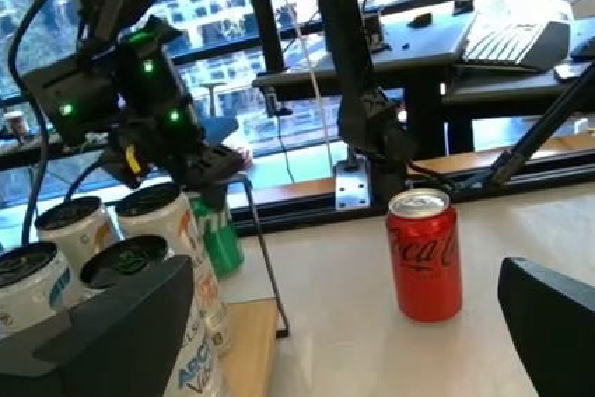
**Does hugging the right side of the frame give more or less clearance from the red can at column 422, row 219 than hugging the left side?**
less

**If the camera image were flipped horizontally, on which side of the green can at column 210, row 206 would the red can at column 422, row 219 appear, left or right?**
left

